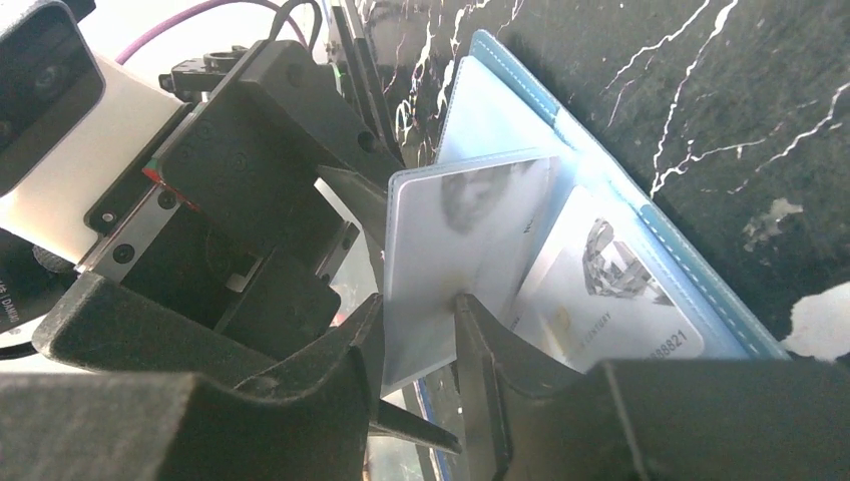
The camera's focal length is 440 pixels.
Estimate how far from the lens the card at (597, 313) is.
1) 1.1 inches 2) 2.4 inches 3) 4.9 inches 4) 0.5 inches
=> 3
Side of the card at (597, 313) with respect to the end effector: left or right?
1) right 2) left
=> 1
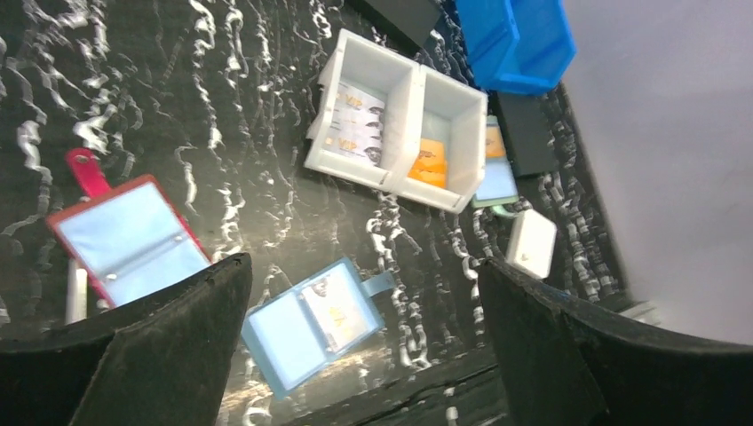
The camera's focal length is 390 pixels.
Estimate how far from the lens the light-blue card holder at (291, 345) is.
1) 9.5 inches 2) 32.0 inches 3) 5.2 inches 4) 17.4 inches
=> 4
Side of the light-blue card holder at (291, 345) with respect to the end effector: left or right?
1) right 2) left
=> 2
